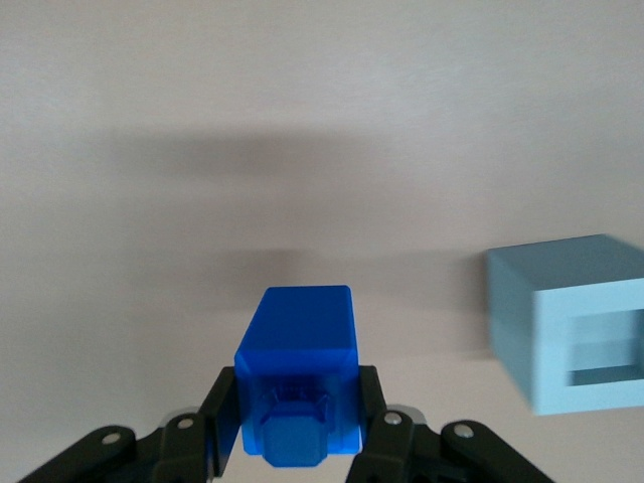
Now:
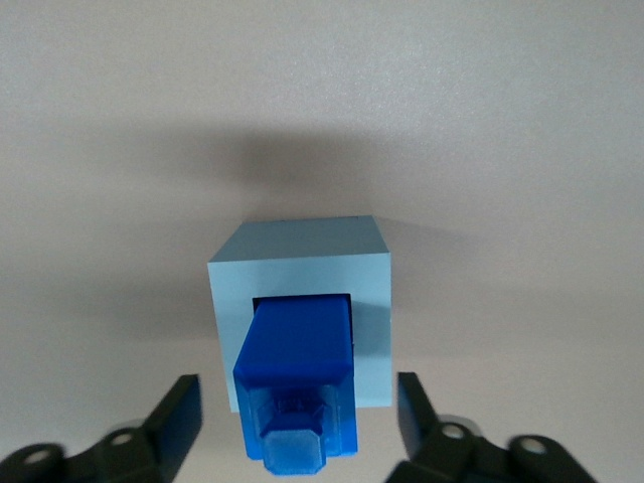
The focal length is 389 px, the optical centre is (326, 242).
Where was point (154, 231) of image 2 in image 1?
[404, 264]
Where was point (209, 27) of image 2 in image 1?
[471, 88]
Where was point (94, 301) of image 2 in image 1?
hidden
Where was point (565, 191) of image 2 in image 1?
out of view
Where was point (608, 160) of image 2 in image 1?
out of view
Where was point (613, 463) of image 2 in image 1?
out of view
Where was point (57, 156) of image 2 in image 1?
[326, 205]
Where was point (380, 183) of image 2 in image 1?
[608, 209]
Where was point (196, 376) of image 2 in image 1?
on the gripper
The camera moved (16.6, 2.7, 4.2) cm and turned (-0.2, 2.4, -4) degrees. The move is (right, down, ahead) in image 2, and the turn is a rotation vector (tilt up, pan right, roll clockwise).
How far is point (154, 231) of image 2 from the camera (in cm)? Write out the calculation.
Same point in image 1: (404, 264)
Lens distortion: small
Corrected for the turn = (404, 264) rotated by (0.2, -2.4, 4) degrees = (386, 267)
Parallax in x = 386 - 154 = 232 px
Pixels from centre = 386 - 326 = 60 px
Depth = (focal length · move right - pixels from centre · move ahead) / parallax = (389 · 16.6 - 60 · 4.2) / 232 = (6457.4 - 252) / 232 = 6205.4 / 232 = 26.7 cm
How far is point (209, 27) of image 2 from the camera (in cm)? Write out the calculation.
Same point in image 1: (471, 88)
Lens distortion: small
Corrected for the turn = (471, 88) rotated by (0.2, -2.4, 4) degrees = (463, 99)
Parallax in x = 463 - 209 = 254 px
Pixels from centre = 463 - 326 = 137 px
Depth = (focal length · move right - pixels from centre · move ahead) / parallax = (389 · 16.6 - 137 · 4.2) / 254 = (6457.4 - 575.4) / 254 = 5882 / 254 = 23.2 cm
